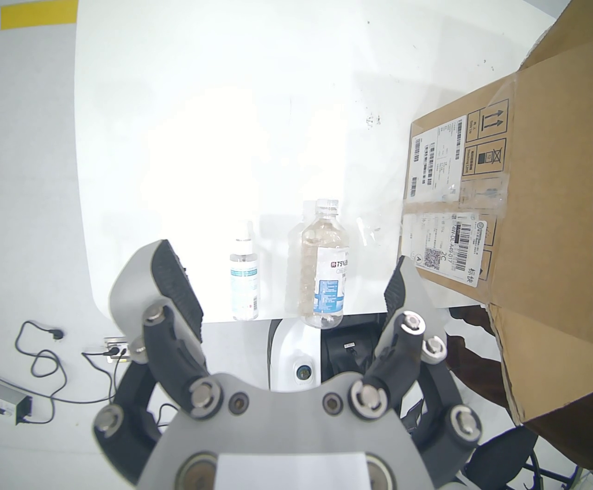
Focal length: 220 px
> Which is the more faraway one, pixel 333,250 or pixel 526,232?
pixel 333,250
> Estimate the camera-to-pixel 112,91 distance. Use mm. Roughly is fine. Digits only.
264
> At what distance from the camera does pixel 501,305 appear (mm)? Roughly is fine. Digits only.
212
